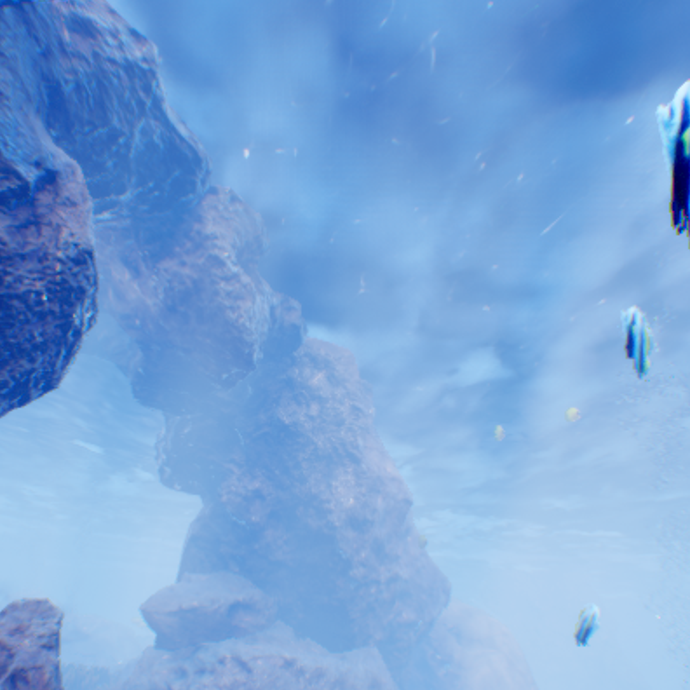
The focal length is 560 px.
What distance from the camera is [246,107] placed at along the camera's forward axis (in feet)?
36.9

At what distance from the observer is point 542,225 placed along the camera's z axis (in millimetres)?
13564

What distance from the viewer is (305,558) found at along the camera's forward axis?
1649cm

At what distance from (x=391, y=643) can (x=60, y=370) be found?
53.4ft

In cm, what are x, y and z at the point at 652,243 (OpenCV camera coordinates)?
(696, -218, 1388)

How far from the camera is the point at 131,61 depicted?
8786 mm

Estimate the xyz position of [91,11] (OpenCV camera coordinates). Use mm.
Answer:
(-3548, -4527, 8199)

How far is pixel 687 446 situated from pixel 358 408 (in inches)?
605

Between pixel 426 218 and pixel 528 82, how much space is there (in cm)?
353

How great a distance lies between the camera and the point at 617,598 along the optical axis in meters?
62.5

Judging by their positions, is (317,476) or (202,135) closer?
(202,135)

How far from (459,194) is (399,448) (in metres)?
15.7

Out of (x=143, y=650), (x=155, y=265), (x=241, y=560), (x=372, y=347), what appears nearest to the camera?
(x=155, y=265)

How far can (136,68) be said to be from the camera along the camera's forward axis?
29.2ft

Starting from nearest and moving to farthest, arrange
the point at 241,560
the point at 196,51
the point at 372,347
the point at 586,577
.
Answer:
the point at 196,51 < the point at 241,560 < the point at 372,347 < the point at 586,577

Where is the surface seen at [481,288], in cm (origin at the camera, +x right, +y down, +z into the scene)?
(357, -137, 1561)

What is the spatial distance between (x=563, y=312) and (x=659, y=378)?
18.0ft

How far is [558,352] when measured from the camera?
59.6 ft

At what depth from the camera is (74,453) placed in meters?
30.6

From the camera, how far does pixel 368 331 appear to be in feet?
58.2

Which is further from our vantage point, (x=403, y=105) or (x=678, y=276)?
(x=678, y=276)

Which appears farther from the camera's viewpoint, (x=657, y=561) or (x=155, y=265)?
(x=657, y=561)

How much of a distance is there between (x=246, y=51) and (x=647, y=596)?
68.1 m
